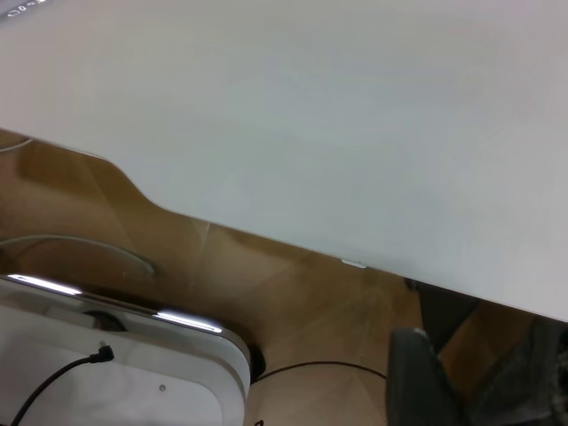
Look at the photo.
Estimate the distance between the camera and the surface at (557, 253). Reply in plain English.
Somewhere near 16.5 inches.

I want to know how far the surface at (232, 195) is from the camera. Reply in plain English.
The camera is 16.4 inches from the surface at (232, 195).

Tell me how far into the scene the surface at (422, 112) sits, measured from the camera. Reply in plain English.
It's roughly 16.6 inches from the lens.

